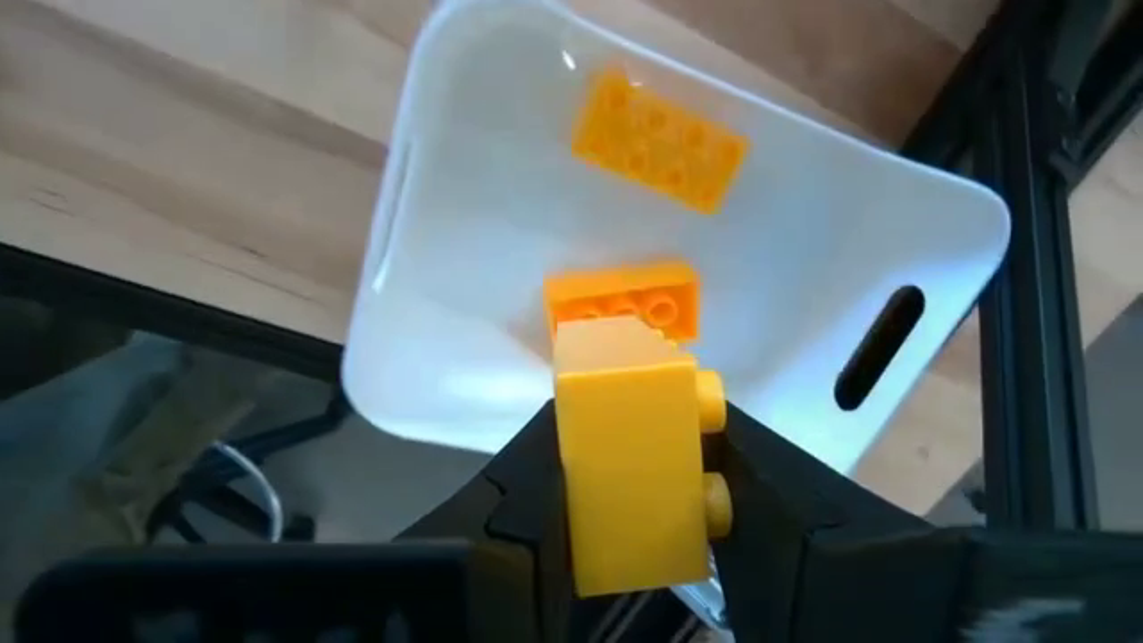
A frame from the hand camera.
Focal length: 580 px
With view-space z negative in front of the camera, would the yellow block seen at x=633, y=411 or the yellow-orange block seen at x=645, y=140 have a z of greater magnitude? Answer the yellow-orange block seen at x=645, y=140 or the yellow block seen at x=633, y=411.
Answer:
the yellow-orange block
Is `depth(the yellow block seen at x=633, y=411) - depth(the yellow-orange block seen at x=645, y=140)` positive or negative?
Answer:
negative
